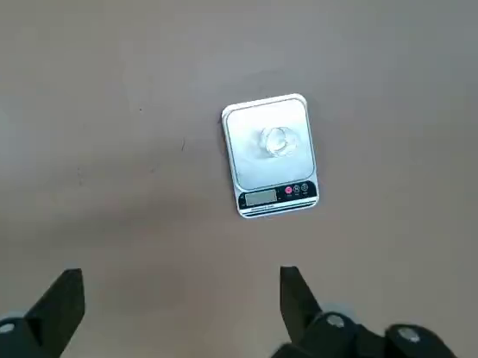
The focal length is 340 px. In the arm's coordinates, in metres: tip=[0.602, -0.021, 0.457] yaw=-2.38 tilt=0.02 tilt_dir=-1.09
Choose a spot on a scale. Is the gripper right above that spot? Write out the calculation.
Scale: pixel (267, 133)
Going straight down, the gripper lands at: (198, 157)
Gap right in the picture ≈ 0.118 m
Gap up in the picture ≈ 0.045 m
Picture right, in the arm's axes = (cos(yaw), sin(yaw)) = (cos(-2.38), sin(-2.38)) = (-0.724, -0.690)
Picture up, in the arm's axes = (-sin(yaw), cos(yaw)) = (0.690, -0.724)
Move = gap right * picture right + gap up * picture up = 0.118 * (-0.724, -0.690) + 0.045 * (0.690, -0.724) = (-0.054, -0.114) m
Target = tip + move = (0.602, -0.021) + (-0.054, -0.114) = (0.548, -0.135) m
Distance to move = sqrt((-0.054)^2 + (-0.114)^2) = 0.126 m
Lined up (within 0.02 m)? 0.126 >= 0.02, so no
